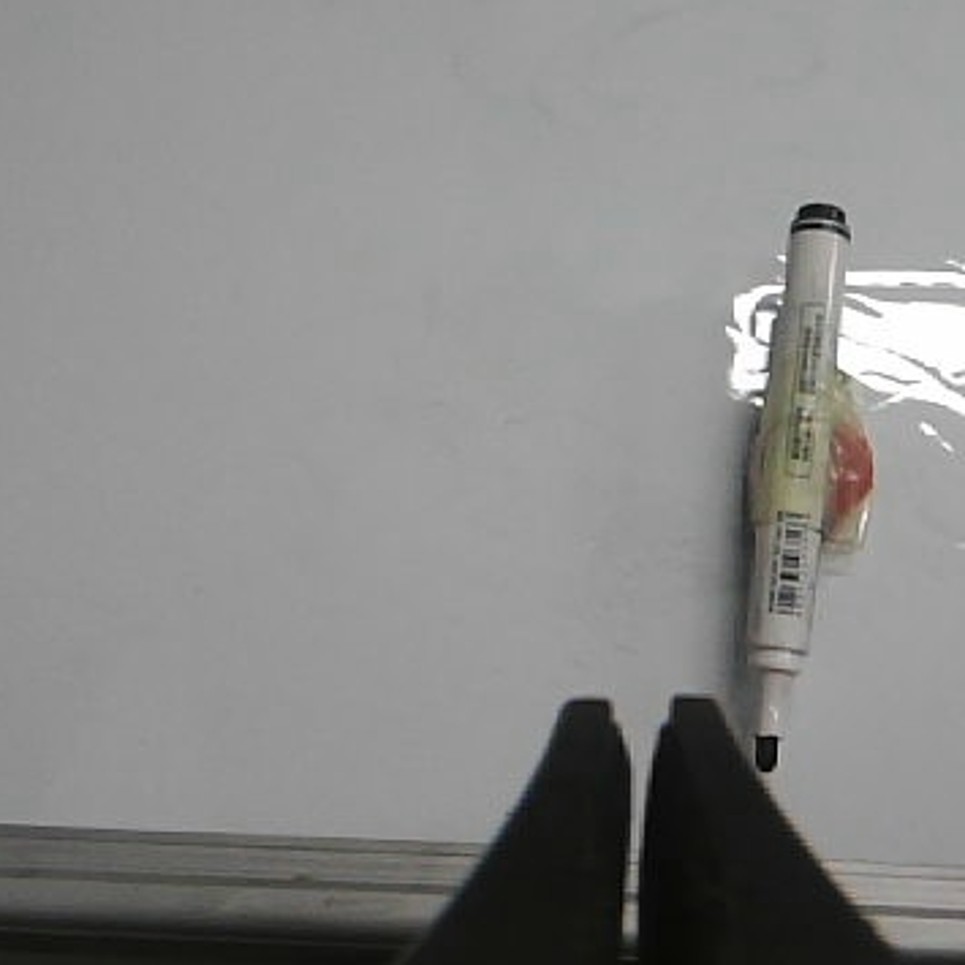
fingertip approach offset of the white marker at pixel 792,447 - 196 mm.
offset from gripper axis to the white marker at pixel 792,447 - Right by 39 mm, then down by 47 mm.
